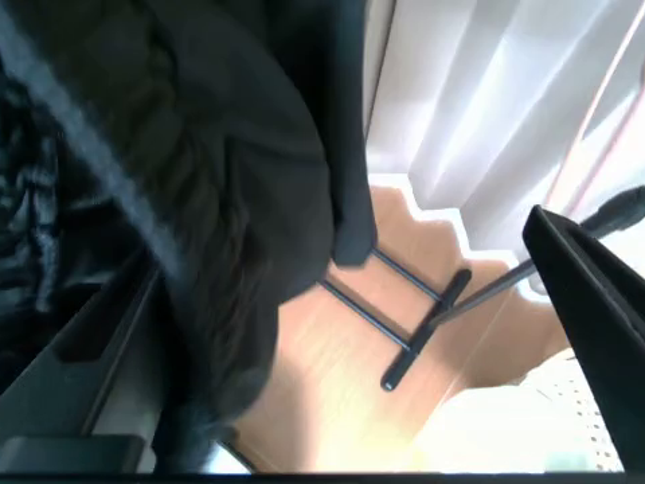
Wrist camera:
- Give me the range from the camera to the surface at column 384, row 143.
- About 113.3 cm.
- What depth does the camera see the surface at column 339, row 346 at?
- 119.3 cm.
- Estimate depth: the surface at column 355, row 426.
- Looks like 112.5 cm.
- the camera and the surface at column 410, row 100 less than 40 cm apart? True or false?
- false
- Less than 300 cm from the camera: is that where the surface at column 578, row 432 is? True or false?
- true
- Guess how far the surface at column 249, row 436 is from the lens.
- The surface at column 249, row 436 sits about 111.4 cm away.
